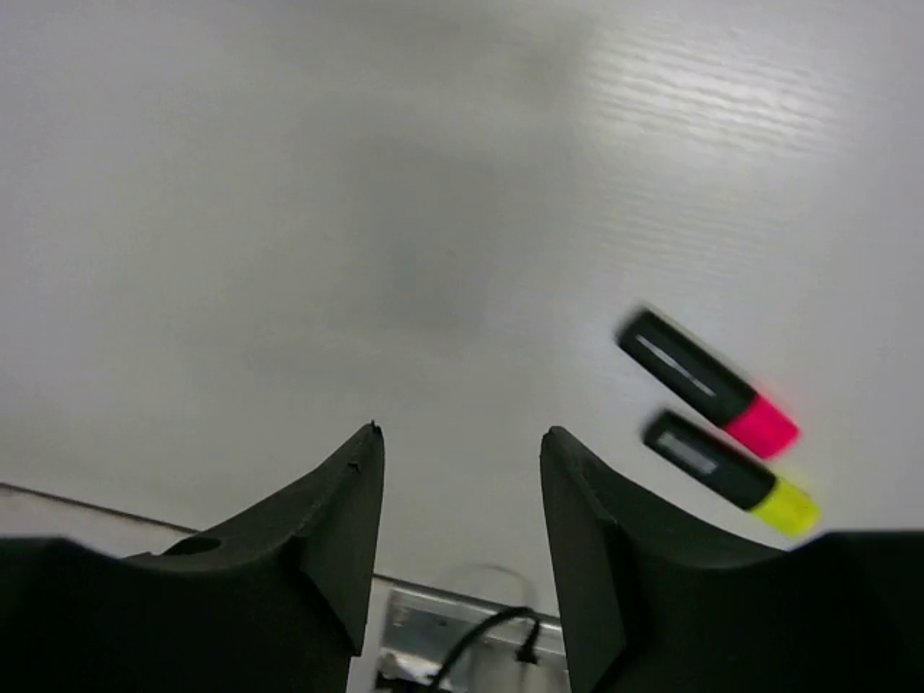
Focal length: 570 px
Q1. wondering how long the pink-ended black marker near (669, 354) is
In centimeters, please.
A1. 10.5 cm

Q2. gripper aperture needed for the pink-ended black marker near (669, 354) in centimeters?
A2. 2.5 cm

